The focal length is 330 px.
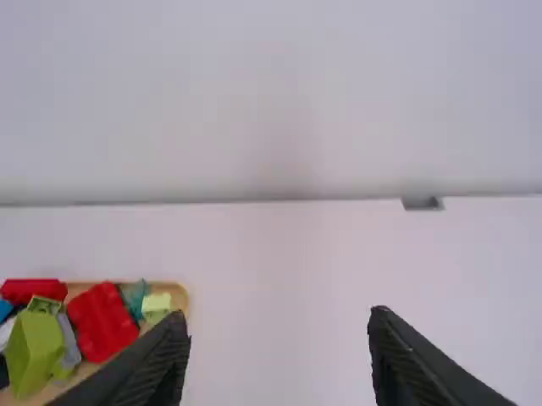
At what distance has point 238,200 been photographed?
1.912 ft

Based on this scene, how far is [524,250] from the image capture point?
47.9 cm

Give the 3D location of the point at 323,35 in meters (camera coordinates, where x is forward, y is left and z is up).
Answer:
(0.397, -0.054, 0.207)

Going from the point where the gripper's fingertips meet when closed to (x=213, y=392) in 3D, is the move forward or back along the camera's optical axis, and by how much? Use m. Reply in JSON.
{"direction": "forward", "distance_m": 0.257}

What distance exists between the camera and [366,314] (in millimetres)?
412

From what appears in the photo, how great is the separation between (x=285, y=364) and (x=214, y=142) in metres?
0.322

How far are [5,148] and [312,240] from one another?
0.484m

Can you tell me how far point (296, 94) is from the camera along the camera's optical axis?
45.1 centimetres

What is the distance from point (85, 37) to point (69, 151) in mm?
185

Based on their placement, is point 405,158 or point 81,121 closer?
point 81,121

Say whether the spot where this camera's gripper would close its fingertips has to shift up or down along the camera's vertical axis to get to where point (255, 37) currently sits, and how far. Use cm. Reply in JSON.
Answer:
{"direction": "up", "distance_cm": 23.9}

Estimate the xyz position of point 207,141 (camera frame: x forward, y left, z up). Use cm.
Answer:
(50.0, 10.8, 9.8)

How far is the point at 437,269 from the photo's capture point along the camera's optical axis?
1.501 feet

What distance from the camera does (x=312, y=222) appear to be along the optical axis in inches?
20.54

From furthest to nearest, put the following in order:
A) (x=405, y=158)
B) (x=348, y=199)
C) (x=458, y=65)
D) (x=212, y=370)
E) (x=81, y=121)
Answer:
(x=348, y=199) → (x=405, y=158) → (x=81, y=121) → (x=458, y=65) → (x=212, y=370)

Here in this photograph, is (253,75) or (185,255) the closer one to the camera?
(253,75)

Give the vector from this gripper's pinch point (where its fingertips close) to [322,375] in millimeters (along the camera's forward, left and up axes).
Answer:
(269, -48, -152)

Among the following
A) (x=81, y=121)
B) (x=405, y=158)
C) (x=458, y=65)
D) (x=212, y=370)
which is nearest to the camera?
(x=212, y=370)

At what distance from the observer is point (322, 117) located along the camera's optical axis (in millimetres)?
475

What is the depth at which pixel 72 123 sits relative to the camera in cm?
47.2

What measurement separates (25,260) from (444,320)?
1.891ft

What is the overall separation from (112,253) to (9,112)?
0.786ft

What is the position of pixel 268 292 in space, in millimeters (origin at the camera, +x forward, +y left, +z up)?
(436, 14, -113)

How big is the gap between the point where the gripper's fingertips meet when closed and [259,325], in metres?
0.330

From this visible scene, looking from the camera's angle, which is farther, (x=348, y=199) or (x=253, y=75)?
(x=348, y=199)

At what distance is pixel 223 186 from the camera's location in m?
0.562

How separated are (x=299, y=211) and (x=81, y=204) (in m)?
0.379
